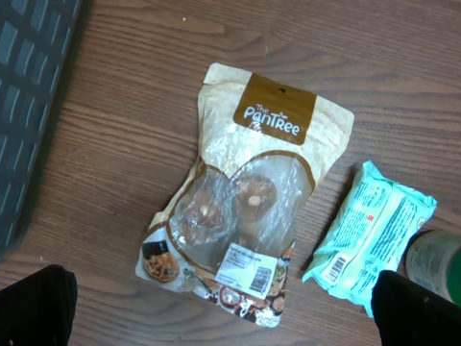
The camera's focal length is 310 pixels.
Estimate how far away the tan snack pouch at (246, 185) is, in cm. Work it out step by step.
Real span ~ 21.8 cm
Edges: (204, 298), (285, 85)
Span in the image = sqrt((285 - 204)**2 + (298 - 85)**2) = 228 px
Distance = focal length * real span / span in the image = 310 * 21.8 / 228 = 29.6 cm
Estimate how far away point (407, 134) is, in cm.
31.6
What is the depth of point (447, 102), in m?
0.317
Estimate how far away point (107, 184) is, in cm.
31.7
